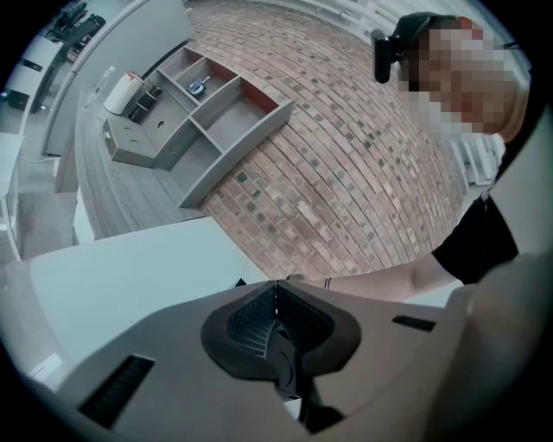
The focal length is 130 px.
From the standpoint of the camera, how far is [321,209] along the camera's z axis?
566mm

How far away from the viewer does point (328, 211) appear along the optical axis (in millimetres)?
566

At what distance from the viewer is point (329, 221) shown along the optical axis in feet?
1.88

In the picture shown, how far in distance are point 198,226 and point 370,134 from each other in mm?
907

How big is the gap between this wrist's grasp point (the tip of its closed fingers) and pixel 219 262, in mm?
365

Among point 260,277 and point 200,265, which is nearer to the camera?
point 200,265

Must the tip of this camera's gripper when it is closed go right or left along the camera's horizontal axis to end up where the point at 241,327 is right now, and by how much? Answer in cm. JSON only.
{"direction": "left", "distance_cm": 2.8}

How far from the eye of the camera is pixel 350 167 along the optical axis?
541 mm

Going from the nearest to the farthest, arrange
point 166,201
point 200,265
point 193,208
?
point 200,265, point 166,201, point 193,208

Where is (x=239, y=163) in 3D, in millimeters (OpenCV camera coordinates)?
(-158, -248, 552)

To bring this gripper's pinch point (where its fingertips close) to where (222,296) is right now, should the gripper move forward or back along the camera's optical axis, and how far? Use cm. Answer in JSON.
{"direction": "back", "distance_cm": 3.3}

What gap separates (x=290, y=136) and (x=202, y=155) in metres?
0.42

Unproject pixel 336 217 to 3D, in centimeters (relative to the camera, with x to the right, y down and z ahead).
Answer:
(28.3, -0.7, 56.9)

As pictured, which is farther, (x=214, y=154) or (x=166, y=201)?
(x=214, y=154)

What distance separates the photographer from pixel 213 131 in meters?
0.52

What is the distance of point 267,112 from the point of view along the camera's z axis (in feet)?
1.62

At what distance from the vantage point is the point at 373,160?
532mm

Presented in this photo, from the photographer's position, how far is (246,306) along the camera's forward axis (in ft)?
0.22

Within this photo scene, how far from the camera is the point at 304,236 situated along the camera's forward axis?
0.58m

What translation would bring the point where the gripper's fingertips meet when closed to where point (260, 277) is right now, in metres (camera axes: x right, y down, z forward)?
(-0.073, 0.211, 0.443)

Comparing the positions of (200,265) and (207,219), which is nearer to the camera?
(200,265)

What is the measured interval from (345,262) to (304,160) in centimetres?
52.9

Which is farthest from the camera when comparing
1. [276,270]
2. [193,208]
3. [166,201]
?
[276,270]

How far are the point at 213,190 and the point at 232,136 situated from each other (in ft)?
0.86

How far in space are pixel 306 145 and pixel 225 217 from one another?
1.611 feet

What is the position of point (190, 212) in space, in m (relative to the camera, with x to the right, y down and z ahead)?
(-0.352, -0.024, 0.491)

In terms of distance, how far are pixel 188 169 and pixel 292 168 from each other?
494mm
